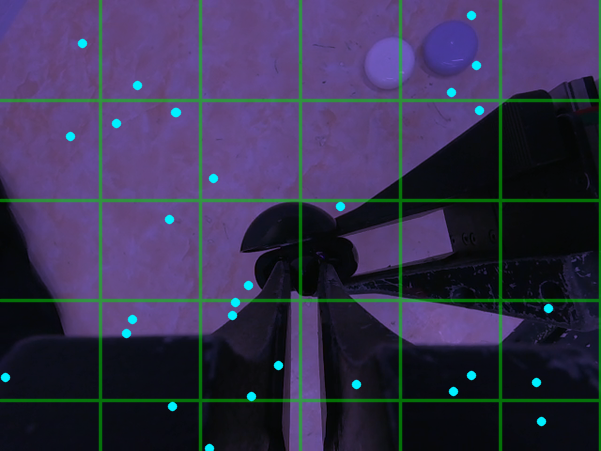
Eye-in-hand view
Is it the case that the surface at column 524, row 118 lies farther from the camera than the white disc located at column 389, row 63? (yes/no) no
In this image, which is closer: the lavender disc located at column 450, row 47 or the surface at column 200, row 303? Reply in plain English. Weighing the lavender disc located at column 450, row 47 against the surface at column 200, row 303 for camera distance, the nearer is the lavender disc located at column 450, row 47.
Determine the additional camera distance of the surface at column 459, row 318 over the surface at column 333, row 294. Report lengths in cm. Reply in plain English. In this image, the surface at column 459, row 318 is behind the surface at column 333, row 294 by roughly 24.9 cm.
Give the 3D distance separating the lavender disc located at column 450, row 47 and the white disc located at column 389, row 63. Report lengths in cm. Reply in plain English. Between the lavender disc located at column 450, row 47 and the white disc located at column 389, row 63, the distance is 5.7 cm.
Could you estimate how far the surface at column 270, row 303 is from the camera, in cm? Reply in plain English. In this image, the depth of the surface at column 270, row 303 is roughly 10.1 cm.
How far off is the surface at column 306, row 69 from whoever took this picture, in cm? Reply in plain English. The camera's distance to the surface at column 306, row 69 comes out to 39.4 cm.
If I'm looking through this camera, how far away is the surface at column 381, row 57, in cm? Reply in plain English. The camera's distance to the surface at column 381, row 57 comes out to 36.0 cm.
